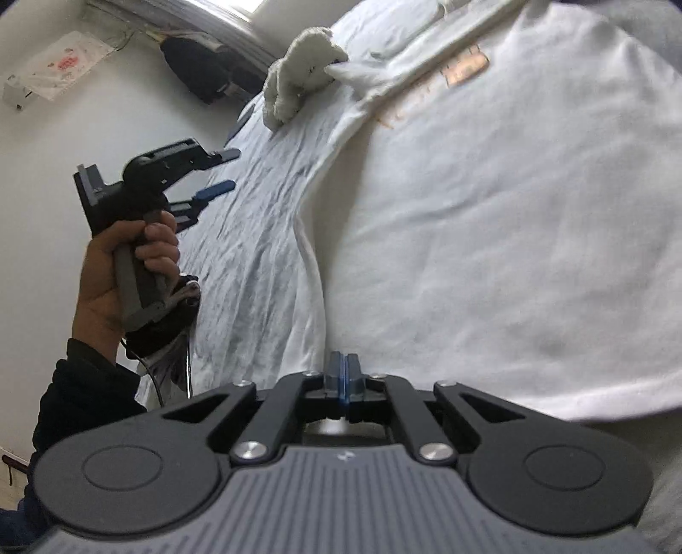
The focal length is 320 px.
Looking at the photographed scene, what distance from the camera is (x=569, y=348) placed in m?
0.095

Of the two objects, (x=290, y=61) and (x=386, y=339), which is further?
(x=290, y=61)

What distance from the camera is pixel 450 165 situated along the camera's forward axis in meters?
0.189

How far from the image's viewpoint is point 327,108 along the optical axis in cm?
45.3

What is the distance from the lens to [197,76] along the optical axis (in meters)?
1.964

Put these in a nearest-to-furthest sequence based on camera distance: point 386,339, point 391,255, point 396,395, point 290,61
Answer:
point 396,395 → point 386,339 → point 391,255 → point 290,61

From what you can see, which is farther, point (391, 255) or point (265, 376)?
point (265, 376)

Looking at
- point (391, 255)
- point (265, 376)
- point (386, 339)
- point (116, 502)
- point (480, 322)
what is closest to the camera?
point (116, 502)

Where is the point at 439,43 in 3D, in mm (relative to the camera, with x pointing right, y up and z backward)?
(110, 276, -275)

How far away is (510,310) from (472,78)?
208 mm

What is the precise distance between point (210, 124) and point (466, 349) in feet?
8.598

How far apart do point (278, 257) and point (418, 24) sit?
0.446 metres

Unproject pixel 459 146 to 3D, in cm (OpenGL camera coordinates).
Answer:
(7.8, 9.3, -19.0)

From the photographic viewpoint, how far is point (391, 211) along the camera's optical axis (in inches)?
8.31

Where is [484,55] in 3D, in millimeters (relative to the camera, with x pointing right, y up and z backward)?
(126, 206, -209)

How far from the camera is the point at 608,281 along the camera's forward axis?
0.297 ft

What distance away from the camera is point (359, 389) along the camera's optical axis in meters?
0.100

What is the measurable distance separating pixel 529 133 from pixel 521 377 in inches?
5.37

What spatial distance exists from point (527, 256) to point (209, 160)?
1.026 feet

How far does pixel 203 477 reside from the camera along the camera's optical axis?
47mm

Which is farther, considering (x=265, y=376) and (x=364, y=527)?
(x=265, y=376)

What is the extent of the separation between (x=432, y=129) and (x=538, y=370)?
195mm

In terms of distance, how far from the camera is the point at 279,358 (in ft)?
0.781
